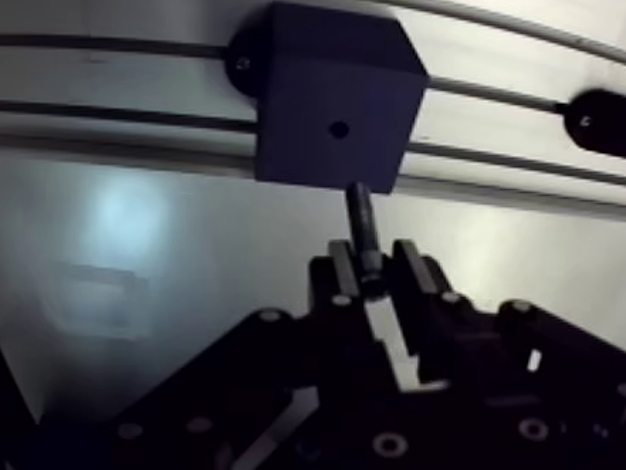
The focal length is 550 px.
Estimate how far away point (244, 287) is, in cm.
43.2
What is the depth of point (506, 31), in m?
0.298
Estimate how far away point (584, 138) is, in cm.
33.2
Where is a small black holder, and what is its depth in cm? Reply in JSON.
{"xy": [322, 63], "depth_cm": 24.2}
